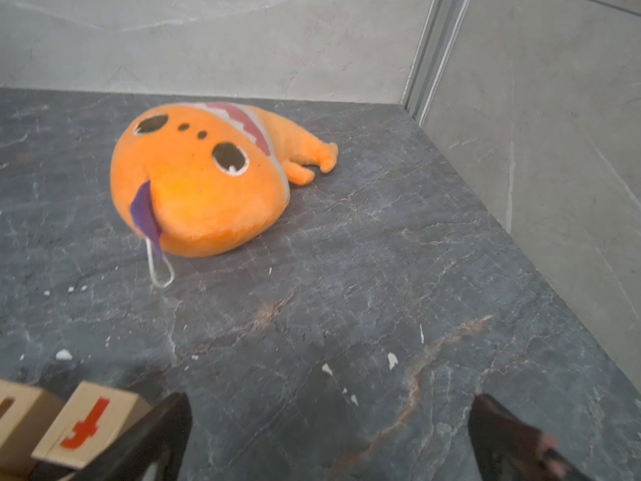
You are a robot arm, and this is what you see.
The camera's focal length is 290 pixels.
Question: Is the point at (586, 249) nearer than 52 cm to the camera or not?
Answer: Yep.

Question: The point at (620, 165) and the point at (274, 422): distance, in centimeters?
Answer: 35.2 cm.

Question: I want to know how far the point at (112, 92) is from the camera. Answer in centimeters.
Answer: 38.5 cm.

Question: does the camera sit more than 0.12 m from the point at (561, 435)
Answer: Yep.

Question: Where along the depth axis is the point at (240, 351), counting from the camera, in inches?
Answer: 7.5 in.

